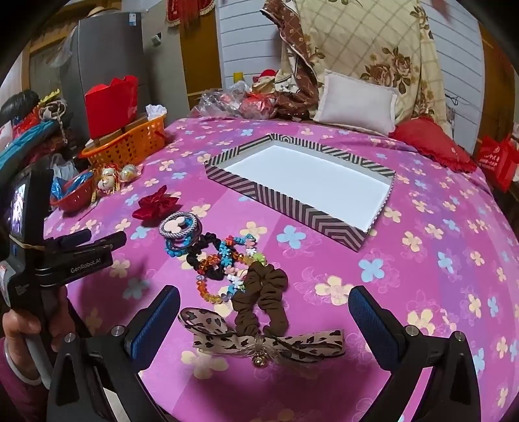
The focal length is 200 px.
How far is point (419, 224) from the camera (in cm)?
26.9
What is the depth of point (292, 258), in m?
0.24
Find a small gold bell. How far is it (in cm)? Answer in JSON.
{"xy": [260, 361], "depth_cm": 15.0}
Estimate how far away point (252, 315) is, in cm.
17.8
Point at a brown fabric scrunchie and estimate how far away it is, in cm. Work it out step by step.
Position in the image: (264, 292)
Endpoints: (231, 299), (282, 299)
Apparent size = 282 - 231 = 51 px
Physical size: about 4.8 cm
Depth = focal length * physical size / apparent size = 200 * 4.8 / 51 = 18.8 cm
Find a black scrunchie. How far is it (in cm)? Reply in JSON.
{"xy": [203, 256], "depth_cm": 25.2}
